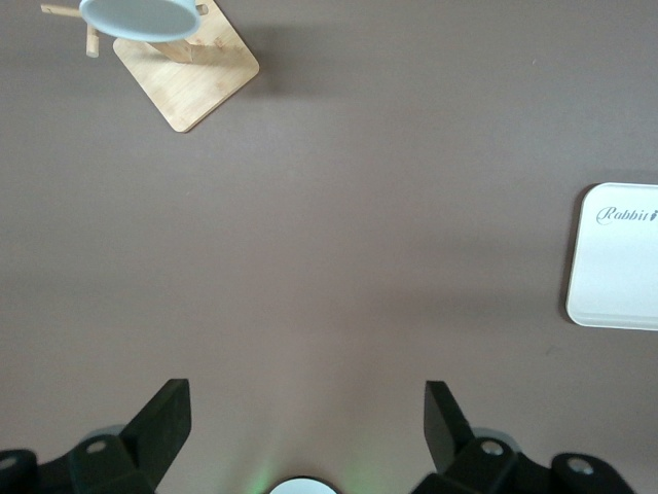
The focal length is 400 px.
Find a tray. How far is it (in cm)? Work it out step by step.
Position in the image: (617, 258)
Endpoints: (611, 182), (611, 327)
Apparent size = 327 - 182 = 145 px
True size: about 22.5 cm
Depth = focal length * true size / apparent size = 400 * 22.5 / 145 = 62.1 cm
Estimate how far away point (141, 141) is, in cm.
61.0
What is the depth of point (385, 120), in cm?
58.8
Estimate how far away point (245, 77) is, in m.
0.580
